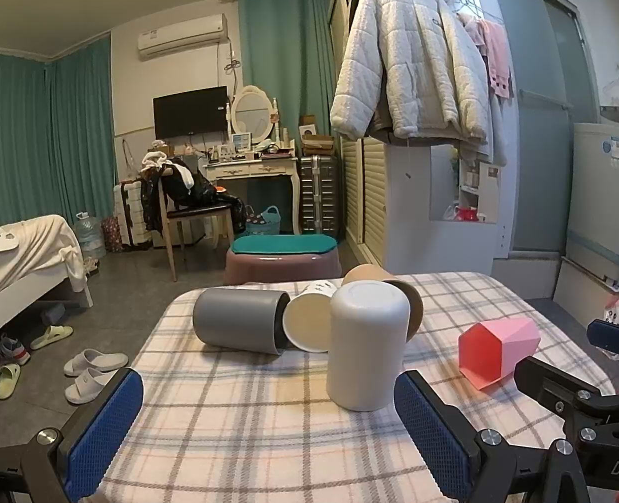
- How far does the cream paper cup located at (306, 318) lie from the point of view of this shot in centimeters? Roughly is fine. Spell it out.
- Thirty-three centimetres.
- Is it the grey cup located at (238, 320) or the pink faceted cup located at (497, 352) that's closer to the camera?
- The pink faceted cup.
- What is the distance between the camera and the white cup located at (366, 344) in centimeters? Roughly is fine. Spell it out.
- Twenty-three centimetres.
